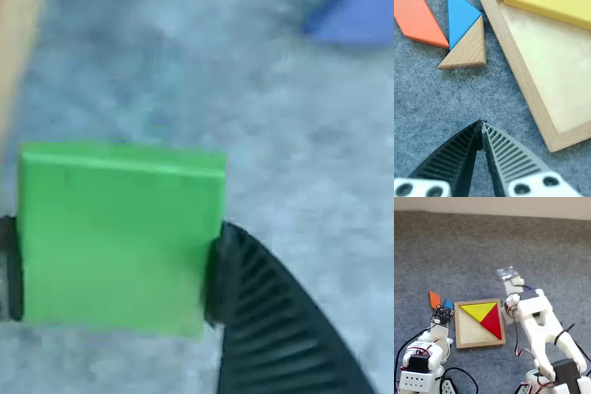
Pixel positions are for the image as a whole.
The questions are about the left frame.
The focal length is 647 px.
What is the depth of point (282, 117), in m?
0.140
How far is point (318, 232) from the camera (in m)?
0.146
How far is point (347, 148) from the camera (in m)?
0.142
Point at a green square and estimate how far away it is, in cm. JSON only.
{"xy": [119, 222], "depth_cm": 11.1}
